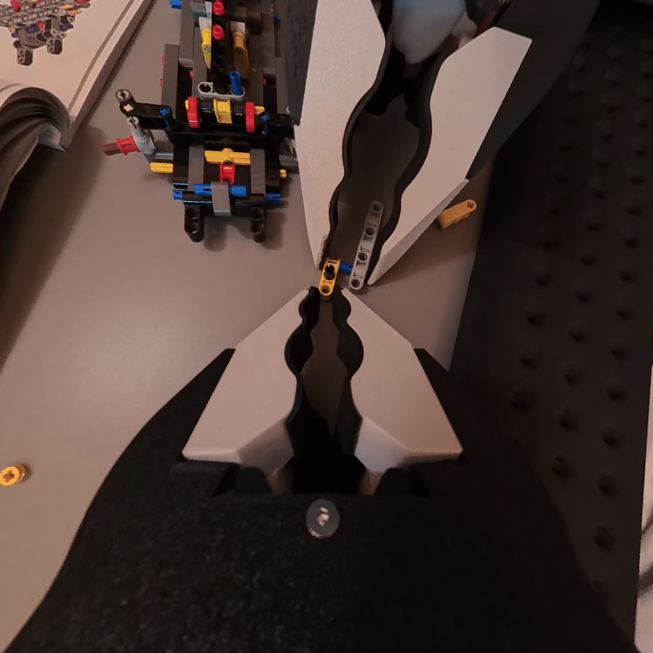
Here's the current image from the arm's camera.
Depth-wise, which is further back, the surface at 442,190 or the surface at 383,297? -> The surface at 383,297, I'd say.
Would the surface at 539,464 be farther from the viewpoint than the surface at 157,430? True or false? -> true
I'd like to know the distance between the surface at 442,190 and the surface at 422,178. -> Just about 1.0 centimetres.
